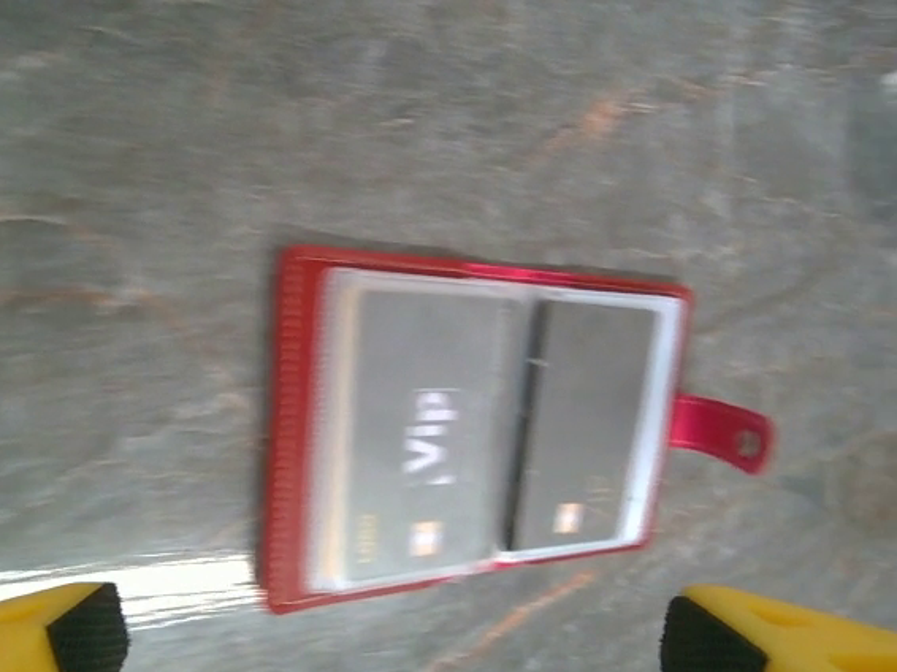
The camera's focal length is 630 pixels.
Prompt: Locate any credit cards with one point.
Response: 425,436

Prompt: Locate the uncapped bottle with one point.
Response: I don't see any uncapped bottle in this image.

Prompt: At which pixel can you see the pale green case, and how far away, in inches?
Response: I can't answer that: there isn't a pale green case in the photo.

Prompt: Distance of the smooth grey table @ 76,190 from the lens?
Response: 5.7 inches

